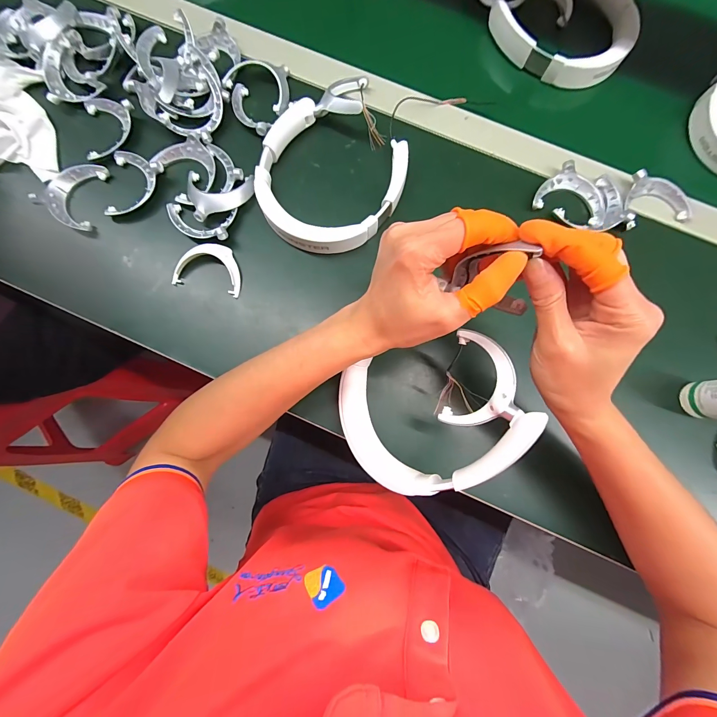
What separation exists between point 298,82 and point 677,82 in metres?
0.448

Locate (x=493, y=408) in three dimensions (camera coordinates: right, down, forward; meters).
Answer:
(0.093, 0.035, 0.223)

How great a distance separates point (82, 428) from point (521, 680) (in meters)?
1.262

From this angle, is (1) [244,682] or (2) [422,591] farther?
(2) [422,591]

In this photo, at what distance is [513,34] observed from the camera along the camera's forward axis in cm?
37.4

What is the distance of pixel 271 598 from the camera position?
0.193m

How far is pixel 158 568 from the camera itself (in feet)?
0.620

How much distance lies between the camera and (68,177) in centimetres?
34.5

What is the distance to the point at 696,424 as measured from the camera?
320 mm

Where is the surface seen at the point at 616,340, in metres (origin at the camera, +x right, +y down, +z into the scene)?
(0.144, -0.010, 0.181)

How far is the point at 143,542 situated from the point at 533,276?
28.0 centimetres

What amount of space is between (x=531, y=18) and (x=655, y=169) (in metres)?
0.242

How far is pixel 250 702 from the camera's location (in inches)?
5.72

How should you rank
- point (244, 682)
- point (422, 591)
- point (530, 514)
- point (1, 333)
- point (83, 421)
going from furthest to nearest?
point (83, 421) → point (1, 333) → point (530, 514) → point (422, 591) → point (244, 682)

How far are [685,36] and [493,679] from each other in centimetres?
65.9

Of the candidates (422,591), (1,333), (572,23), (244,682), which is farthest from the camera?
(1,333)

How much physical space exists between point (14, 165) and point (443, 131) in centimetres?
48.5

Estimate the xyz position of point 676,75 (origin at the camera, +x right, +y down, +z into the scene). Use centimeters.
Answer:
(37.6, -33.5, 38.3)

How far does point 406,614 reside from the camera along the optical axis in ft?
0.687

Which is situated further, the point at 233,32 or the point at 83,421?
the point at 83,421

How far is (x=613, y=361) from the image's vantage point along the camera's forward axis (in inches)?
7.26

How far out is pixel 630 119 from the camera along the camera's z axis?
1.312ft
